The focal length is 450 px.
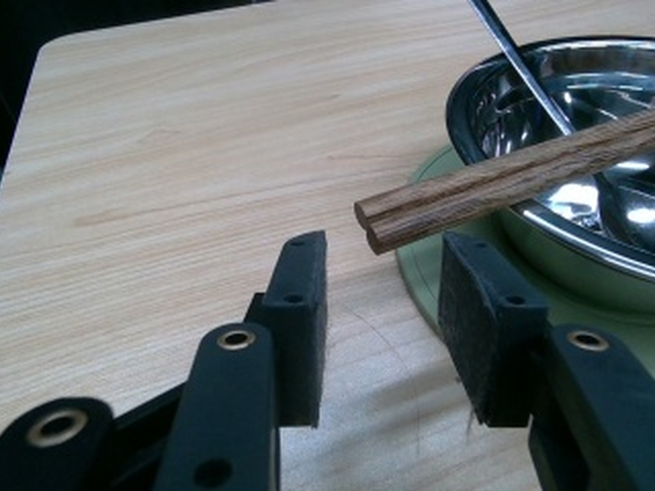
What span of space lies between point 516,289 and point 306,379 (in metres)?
0.040

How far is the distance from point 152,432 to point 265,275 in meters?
0.103

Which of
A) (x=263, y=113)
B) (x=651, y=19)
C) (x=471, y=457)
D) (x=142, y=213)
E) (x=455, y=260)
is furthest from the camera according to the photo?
(x=651, y=19)

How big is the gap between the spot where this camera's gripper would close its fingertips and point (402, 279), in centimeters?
5.1

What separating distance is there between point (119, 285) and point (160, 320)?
0.084 feet

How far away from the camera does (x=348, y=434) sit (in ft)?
0.411

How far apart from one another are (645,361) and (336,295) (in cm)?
9.8

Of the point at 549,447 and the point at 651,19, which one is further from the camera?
the point at 651,19

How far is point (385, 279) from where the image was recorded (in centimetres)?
16.3

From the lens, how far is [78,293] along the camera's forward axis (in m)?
0.167

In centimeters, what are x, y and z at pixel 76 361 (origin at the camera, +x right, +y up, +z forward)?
(-8.2, -3.8, 14.7)

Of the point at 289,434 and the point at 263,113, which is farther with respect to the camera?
the point at 263,113

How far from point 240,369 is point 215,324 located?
93mm

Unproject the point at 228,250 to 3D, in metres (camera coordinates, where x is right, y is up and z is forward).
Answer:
(-0.039, -0.002, 0.178)

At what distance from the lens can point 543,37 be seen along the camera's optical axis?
300 mm

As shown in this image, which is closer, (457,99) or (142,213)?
(457,99)

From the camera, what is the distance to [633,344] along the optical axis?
0.438 ft

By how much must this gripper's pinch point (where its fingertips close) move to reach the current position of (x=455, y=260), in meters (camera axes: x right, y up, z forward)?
(0.014, 0.004, -0.021)

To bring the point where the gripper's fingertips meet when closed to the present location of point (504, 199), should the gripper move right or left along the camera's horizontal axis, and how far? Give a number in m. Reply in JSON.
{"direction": "right", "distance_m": 0.026}

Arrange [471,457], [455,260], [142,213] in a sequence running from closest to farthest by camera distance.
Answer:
[455,260] < [471,457] < [142,213]

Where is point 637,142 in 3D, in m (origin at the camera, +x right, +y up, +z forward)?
(0.088, 0.029, 0.122)

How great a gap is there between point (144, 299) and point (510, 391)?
132 mm

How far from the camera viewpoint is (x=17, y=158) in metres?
0.231

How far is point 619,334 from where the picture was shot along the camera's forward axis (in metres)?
0.136

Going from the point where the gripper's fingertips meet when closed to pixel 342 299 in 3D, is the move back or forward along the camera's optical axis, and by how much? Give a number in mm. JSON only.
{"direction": "forward", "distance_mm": 44}

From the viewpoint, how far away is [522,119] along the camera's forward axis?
169mm

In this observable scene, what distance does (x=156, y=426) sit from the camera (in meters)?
0.067
